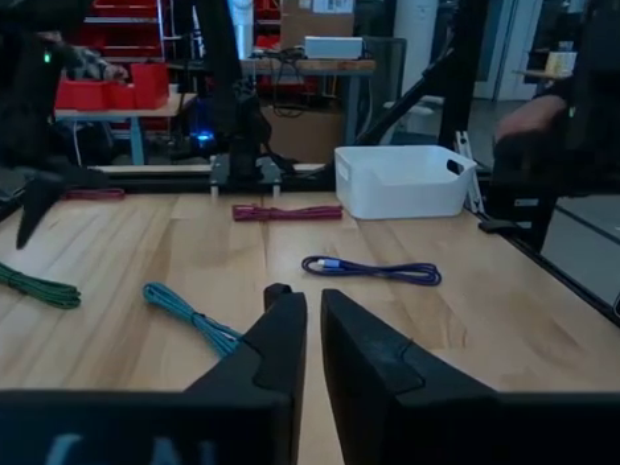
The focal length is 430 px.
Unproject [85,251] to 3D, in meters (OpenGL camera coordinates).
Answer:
(-0.286, -0.024, -0.524)

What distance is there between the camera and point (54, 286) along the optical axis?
0.422 meters

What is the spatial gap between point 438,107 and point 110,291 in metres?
0.646

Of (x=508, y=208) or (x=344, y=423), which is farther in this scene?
(x=508, y=208)

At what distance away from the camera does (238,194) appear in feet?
2.436

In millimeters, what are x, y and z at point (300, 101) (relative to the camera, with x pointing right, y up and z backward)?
(-57, 748, -2444)

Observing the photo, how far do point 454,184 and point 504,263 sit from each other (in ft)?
0.536

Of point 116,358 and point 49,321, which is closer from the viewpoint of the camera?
point 116,358

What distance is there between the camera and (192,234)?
1.932 feet

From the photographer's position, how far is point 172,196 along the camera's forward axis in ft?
2.406

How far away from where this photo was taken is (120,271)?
48.2 centimetres

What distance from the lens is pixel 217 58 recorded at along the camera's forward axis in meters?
0.651

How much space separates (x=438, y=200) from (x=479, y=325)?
28.3 cm

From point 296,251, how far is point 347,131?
5.977ft

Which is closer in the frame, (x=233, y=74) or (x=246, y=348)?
(x=246, y=348)

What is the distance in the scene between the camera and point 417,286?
483mm

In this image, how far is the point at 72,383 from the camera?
319mm
